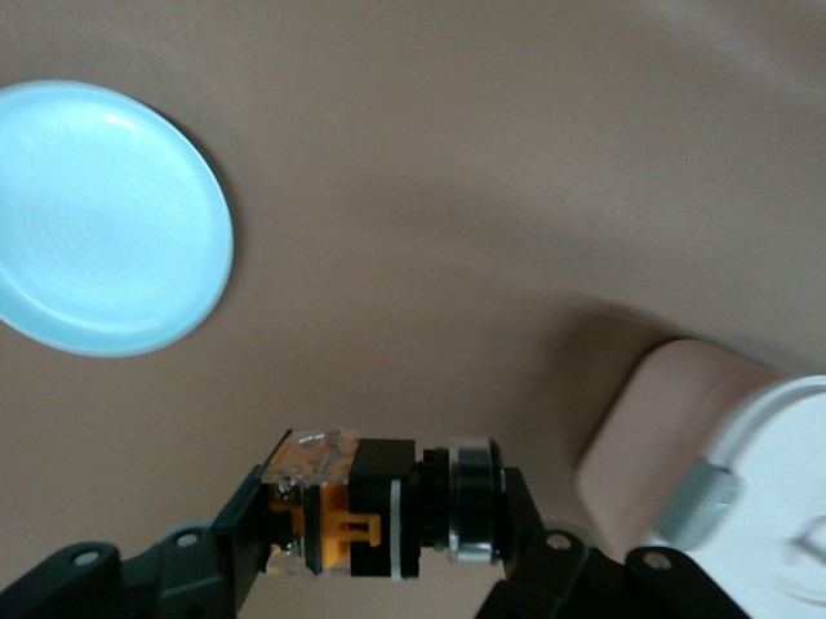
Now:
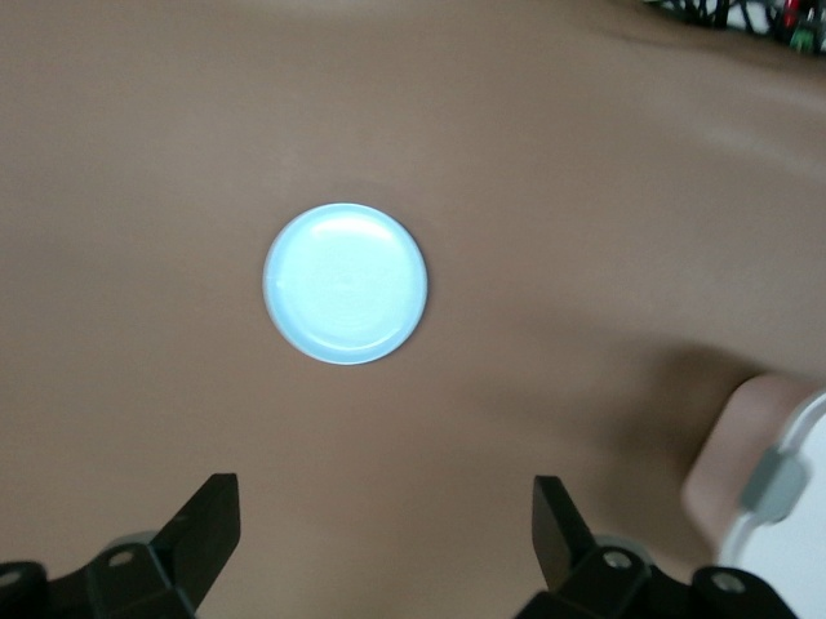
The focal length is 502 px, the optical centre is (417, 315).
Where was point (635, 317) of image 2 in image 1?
[534, 273]
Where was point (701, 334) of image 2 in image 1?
[612, 293]
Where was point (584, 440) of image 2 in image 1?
[464, 429]
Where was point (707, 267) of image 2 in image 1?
[627, 206]
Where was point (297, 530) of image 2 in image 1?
hidden
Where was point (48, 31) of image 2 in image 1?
out of view
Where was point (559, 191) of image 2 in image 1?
[437, 85]
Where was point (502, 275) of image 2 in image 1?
[353, 213]
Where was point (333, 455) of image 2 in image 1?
[114, 477]
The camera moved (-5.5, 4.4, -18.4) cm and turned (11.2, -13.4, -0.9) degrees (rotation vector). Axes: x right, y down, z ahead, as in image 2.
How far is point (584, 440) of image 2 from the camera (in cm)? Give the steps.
In image 1: (464, 429)
Lens distortion: small
Without the rotation = (464, 429) rotated by (-11.2, 13.4, 0.9) degrees = (593, 550)
Disparity in y = 550 − 440 = 110 px
Pixels from centre = 550 − 315 = 235 px
Depth = (focal length × move down − pixels from centre × move ahead) ÷ disparity = (502 × 4.4 − 235 × (-18.4)) ÷ 110 = (2208.8 − (-4324)) ÷ 110 = 6532.8 ÷ 110 = 59.4 cm
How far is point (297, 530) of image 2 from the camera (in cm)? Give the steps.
In image 1: hidden, so can't triangulate
Depth ≈ 63.2 cm
